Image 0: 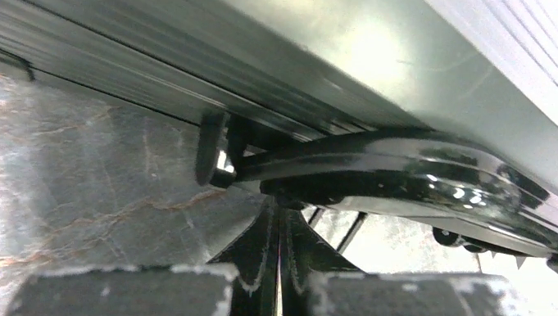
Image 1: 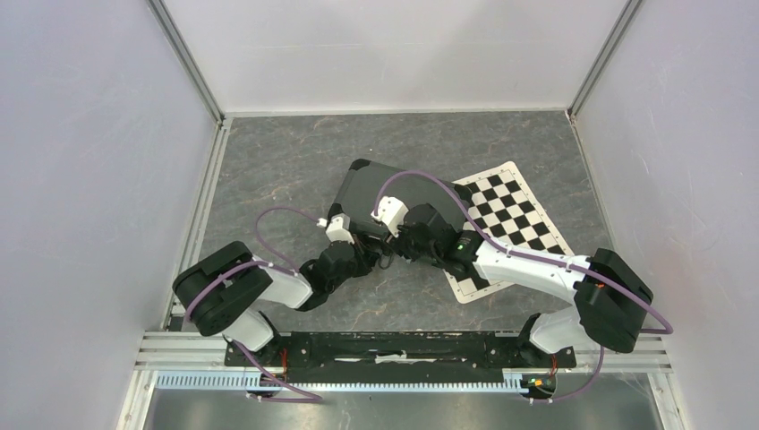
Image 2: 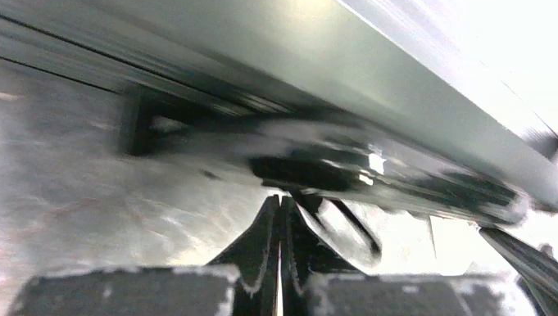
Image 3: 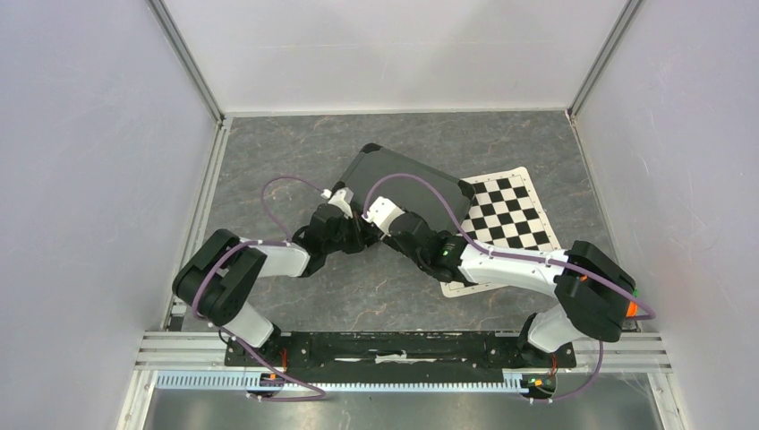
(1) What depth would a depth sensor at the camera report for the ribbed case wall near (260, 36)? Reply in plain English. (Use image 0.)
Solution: The camera is 0.050 m from the ribbed case wall near (260, 36).
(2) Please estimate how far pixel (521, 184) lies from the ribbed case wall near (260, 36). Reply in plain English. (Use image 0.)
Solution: ~0.067 m
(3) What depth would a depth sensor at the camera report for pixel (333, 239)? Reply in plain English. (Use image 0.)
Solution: About 0.176 m.
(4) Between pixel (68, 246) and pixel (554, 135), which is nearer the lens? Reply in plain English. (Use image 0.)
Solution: pixel (554, 135)
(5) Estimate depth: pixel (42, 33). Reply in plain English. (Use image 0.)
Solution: Around 0.065 m.
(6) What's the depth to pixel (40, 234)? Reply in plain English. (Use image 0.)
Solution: Approximately 0.106 m.
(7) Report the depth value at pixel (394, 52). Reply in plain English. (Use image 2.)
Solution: It's 0.065 m away.
